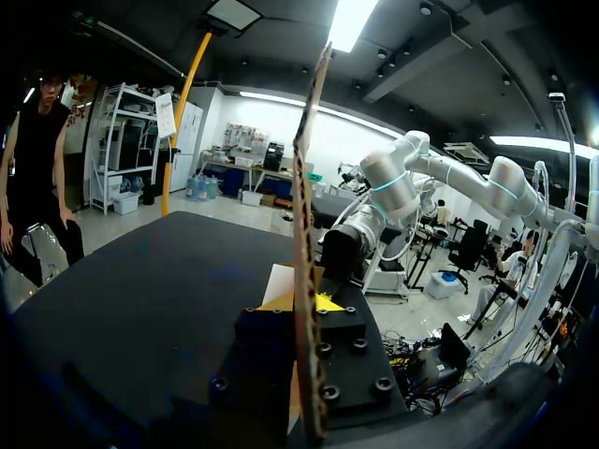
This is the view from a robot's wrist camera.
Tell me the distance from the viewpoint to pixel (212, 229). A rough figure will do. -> Approximately 62 cm.
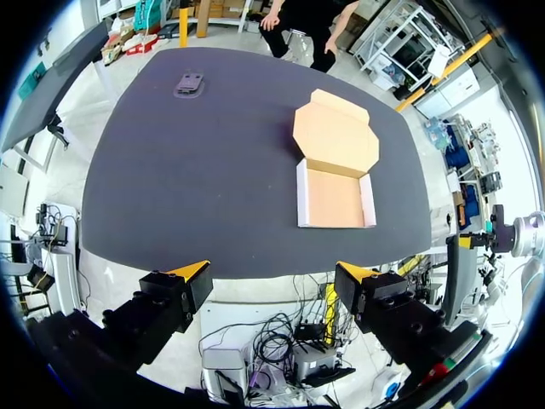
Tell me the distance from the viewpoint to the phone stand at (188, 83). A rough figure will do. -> Approximately 36 cm.
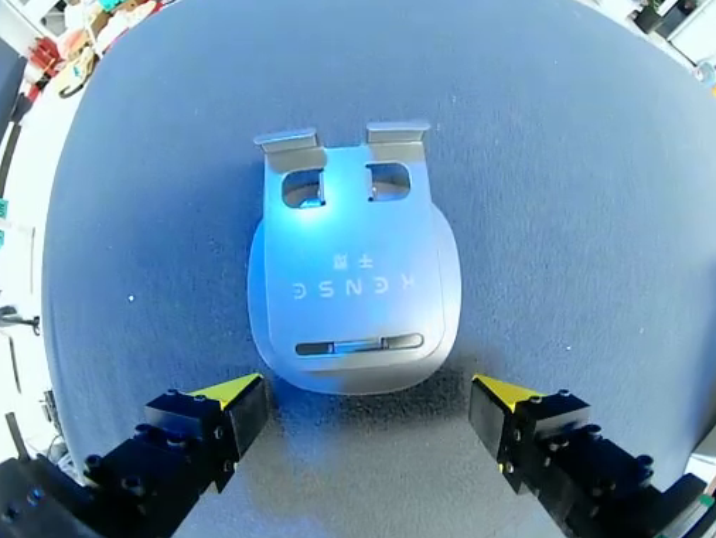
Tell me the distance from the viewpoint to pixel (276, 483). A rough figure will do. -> Approximately 11 cm.
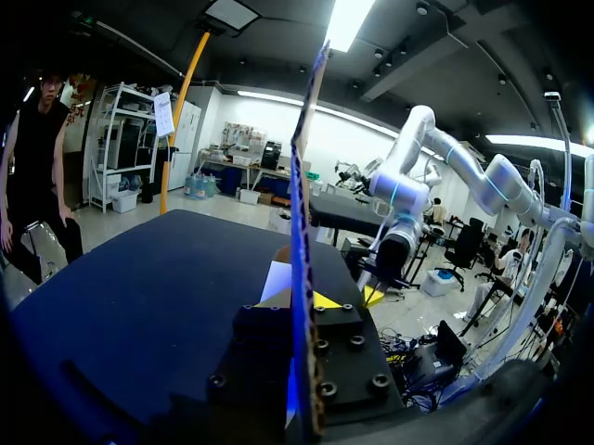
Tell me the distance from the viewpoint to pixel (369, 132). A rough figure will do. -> Approximately 459 cm.
